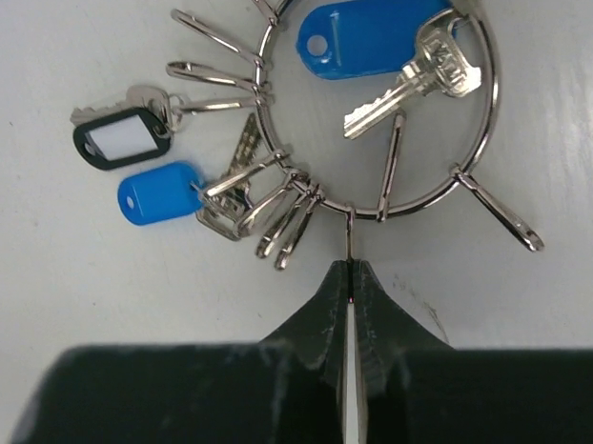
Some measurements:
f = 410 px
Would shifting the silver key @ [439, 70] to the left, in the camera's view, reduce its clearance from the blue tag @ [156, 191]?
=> Yes.
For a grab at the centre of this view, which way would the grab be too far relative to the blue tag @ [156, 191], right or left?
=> Right.
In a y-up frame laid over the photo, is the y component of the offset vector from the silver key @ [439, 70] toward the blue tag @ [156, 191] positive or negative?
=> Negative.
